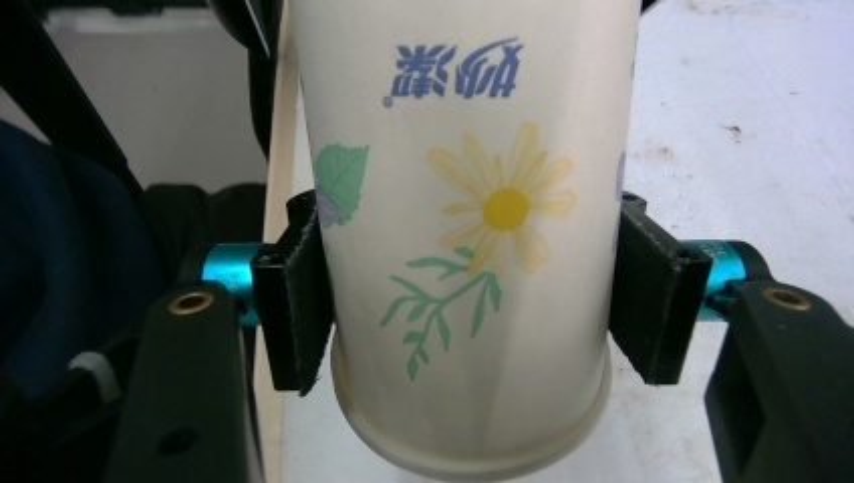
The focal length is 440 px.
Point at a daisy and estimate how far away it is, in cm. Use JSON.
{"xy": [510, 192], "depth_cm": 6.9}
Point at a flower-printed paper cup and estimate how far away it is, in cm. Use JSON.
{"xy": [466, 93], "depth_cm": 6.4}
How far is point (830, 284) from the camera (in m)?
0.211
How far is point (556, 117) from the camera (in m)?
0.067
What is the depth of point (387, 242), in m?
0.074
